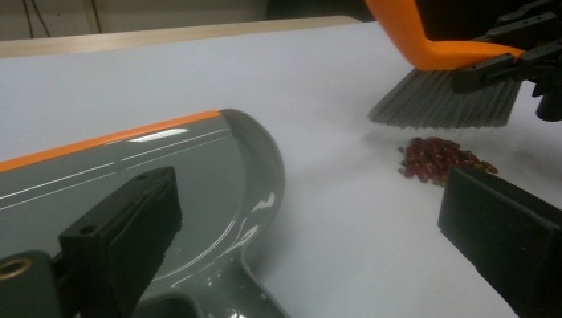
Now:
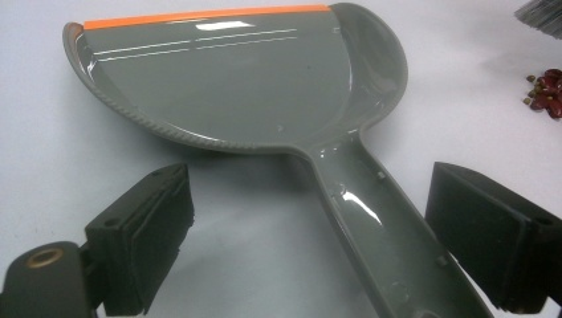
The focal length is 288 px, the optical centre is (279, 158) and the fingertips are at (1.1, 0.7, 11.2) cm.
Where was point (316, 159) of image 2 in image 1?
[199, 296]
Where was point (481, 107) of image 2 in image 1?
[366, 184]
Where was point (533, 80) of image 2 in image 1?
[403, 150]
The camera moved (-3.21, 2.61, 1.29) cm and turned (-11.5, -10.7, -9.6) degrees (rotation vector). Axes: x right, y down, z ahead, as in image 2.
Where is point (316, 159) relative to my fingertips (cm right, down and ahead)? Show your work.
Same point in image 1: (199, 296)
Lens distortion: small
With the camera's turn undone = (199, 296) rotated by (11.5, 10.7, 9.6) degrees = (243, 218)
Parallax in x = 243 - 316 = -73 px
Pixels from centre = 243 - 279 = -36 px
Depth = (focal length · move right - pixels from centre · move ahead) / parallax = (288 · (-3.21) - (-36) · 1.29) / (-73) = (-924.48 - (-46.44)) / (-73) = -878.04 / (-73) = 12.0 cm
Right of the camera = (x - centre x) · depth / focal length = (316 - 279) · 12.0 / 288 = 1.5 cm
Down from the camera = (y - centre y) · depth / focal length = (159 - 158) · 12.0 / 288 = 0.0 cm
From the fingertips = (right, down, depth) - fingertips = (1.5, 0.0, 12.0) - (1.1, 0.7, 11.2) = (0.4, -0.7, 0.8) cm
Between the fingers? maybe
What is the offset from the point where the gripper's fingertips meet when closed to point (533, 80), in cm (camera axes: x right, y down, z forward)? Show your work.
Same point in image 1: (403, 150)
Lens distortion: small
With the camera's turn undone = (403, 150) rotated by (11.5, 10.7, 9.6) degrees = (481, 116)
Parallax in x = 481 - 533 = -52 px
Pixels from centre = 481 - 279 = 202 px
Depth = (focal length · move right - pixels from centre · move ahead) / parallax = (288 · (-3.21) - 202 · 1.29) / (-52) = (-924.48 - 260.58) / (-52) = -1185.06 / (-52) = 22.8 cm
Right of the camera ≈ 20.3 cm
Down from the camera ≈ -6.2 cm
From the fingertips = (right, down, depth) - fingertips = (20.3, -6.2, 22.8) - (1.1, 0.7, 11.2) = (19.2, -6.9, 11.6) cm
Between the fingers? no
